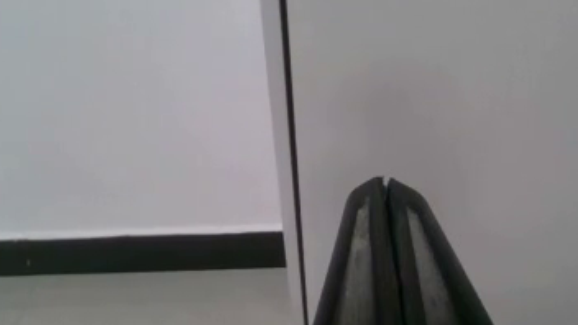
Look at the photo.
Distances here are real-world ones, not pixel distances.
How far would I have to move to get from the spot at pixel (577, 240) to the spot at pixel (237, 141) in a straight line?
About 42.0 centimetres, straight-line.

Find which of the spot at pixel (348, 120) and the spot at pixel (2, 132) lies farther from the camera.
I think the spot at pixel (2, 132).

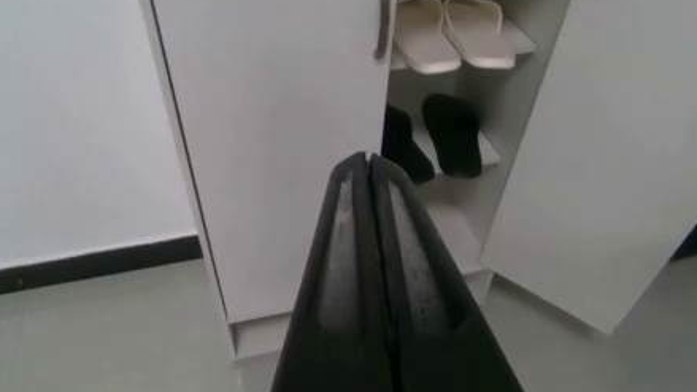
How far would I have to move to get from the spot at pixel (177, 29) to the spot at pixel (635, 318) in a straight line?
About 111.4 centimetres, straight-line.

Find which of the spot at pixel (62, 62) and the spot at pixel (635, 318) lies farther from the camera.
I think the spot at pixel (635, 318).

